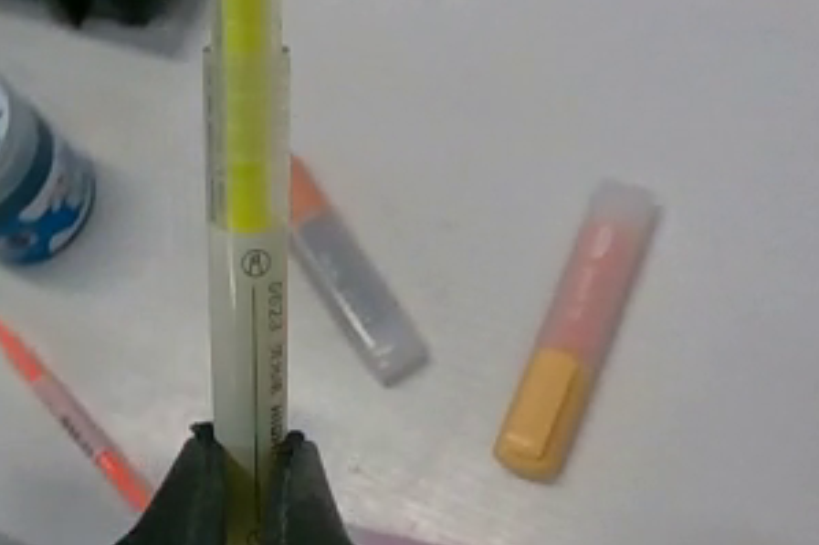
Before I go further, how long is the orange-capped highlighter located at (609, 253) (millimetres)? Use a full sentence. The true length of the orange-capped highlighter located at (609, 253), not its pixel size, is 122 mm.
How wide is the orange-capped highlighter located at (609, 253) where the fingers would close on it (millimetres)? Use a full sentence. For the orange-capped highlighter located at (609, 253), the width is 24 mm.
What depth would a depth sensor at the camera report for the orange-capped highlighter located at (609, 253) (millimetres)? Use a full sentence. The orange-capped highlighter located at (609, 253) is at a depth of 404 mm.
